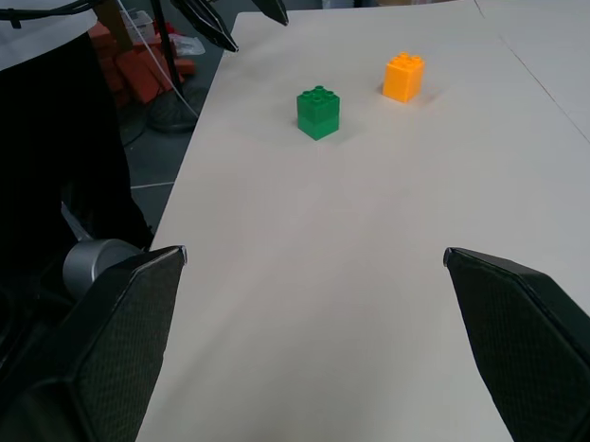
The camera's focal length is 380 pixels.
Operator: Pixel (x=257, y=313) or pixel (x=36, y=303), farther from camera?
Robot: Pixel (x=36, y=303)
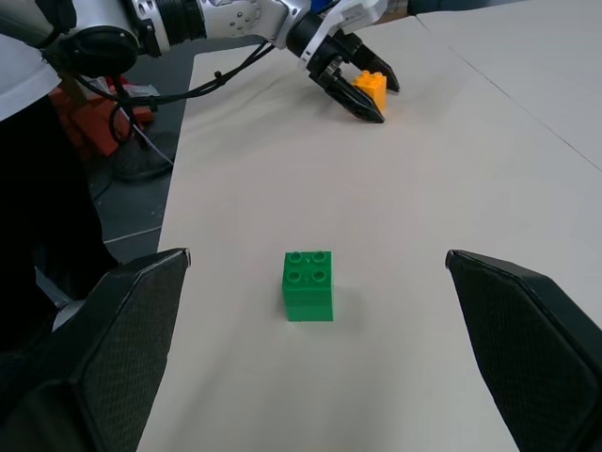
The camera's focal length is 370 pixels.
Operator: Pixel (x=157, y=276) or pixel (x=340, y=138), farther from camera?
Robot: Pixel (x=340, y=138)
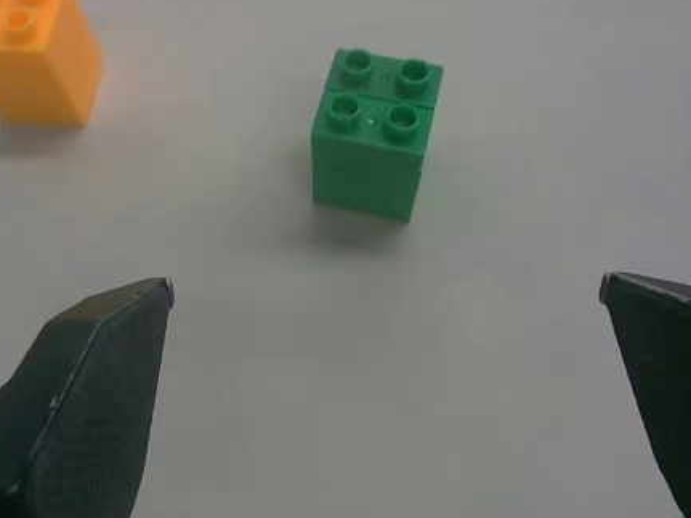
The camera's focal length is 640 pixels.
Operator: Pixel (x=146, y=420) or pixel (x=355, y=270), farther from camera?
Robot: Pixel (x=355, y=270)
